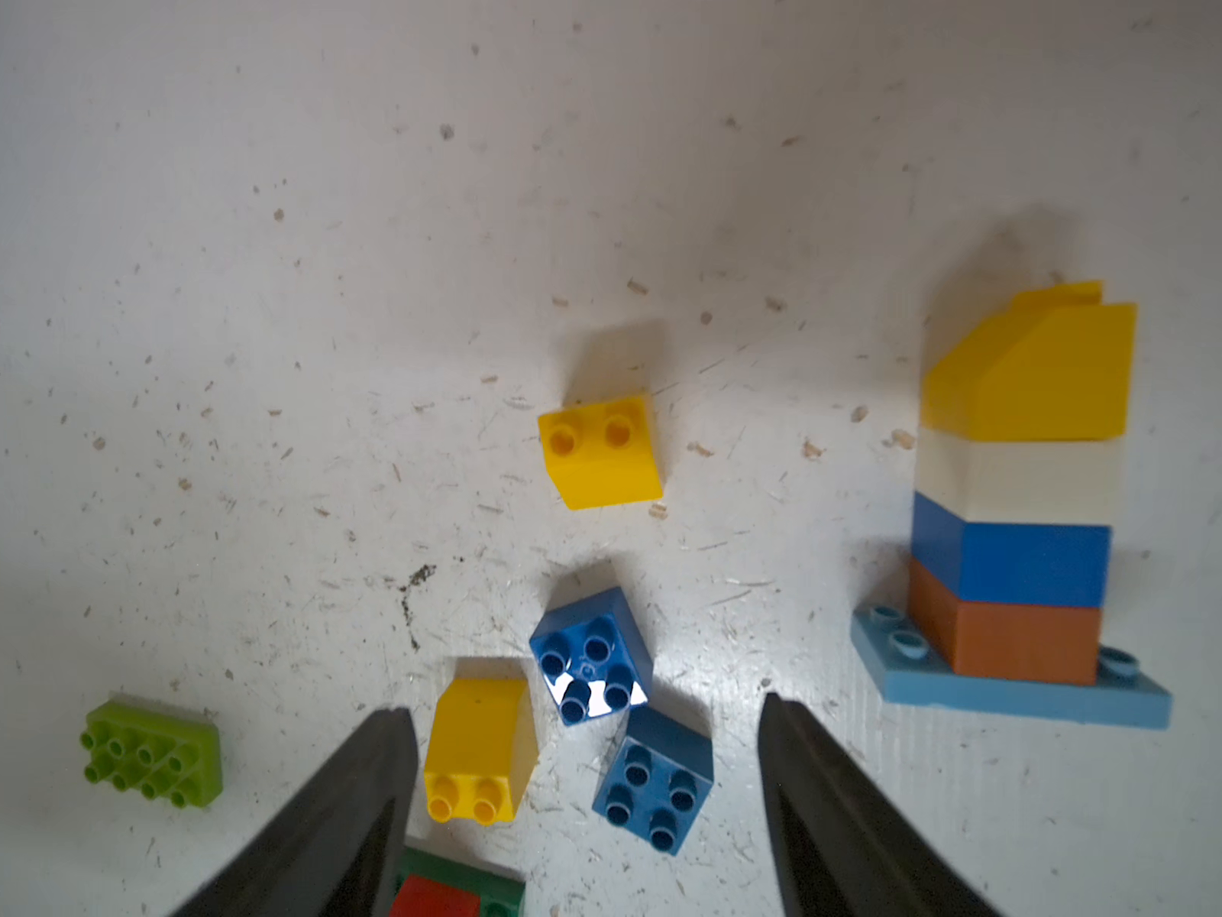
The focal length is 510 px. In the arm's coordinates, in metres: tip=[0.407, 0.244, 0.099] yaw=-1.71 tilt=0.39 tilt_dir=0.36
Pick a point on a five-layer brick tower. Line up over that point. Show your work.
Five-layer brick tower: pixel (1016, 516)
Going straight down, the gripper lands at: (630, 568)
Offset right in the picture ≈ 0.099 m
Offset up in the picture ≈ 0.032 m
Picture right, in the arm's axes = (cos(yaw), sin(yaw)) = (cos(-1.71), sin(-1.71)) = (-0.139, -0.990)
Picture up, in the arm's axes = (-sin(yaw), cos(yaw)) = (0.990, -0.139)
Move = offset right × picture right + offset up × picture up = 0.099 × (-0.139, -0.990) + 0.032 × (0.990, -0.139) = (0.018, -0.102) m
Target = tip + move = (0.407, 0.244) + (0.018, -0.102) = (0.425, 0.142) m
Length of the move = √(0.018² + (-0.102)²) = 0.104 m
Lined up already (within 0.02 m)? 0.104 ≥ 0.02, so no
